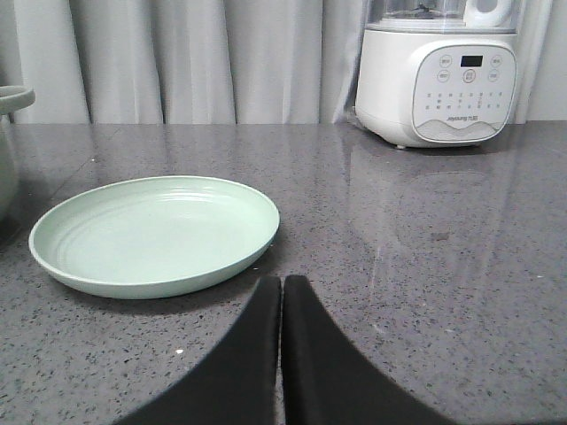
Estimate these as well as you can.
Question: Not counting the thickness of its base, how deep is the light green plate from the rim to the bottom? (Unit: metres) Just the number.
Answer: 0.021

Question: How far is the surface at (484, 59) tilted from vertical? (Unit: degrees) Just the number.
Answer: 3

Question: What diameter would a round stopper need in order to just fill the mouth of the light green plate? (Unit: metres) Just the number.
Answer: 0.192

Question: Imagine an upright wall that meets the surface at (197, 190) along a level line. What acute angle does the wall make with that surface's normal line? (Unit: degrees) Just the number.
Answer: 29

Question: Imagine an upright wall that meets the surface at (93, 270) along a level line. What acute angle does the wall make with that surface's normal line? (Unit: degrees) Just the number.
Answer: 4

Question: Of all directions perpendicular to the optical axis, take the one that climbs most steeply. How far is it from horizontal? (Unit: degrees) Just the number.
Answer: 65

